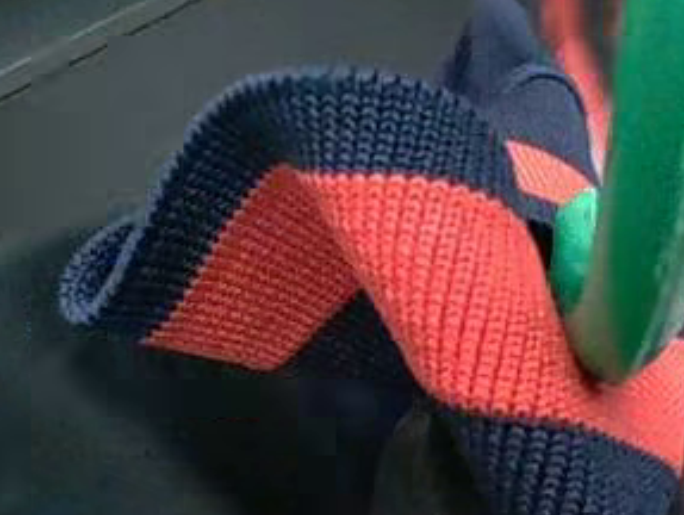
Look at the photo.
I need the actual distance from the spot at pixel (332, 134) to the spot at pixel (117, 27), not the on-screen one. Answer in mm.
The distance is about 760 mm.
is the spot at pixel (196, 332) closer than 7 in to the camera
yep
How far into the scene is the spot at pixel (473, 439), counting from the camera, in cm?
Maybe 6.1 cm.
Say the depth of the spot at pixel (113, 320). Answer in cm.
7.8 cm or so.
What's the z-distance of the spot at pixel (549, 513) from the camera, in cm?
5.7 cm, roughly.
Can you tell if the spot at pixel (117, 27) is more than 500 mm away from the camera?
yep
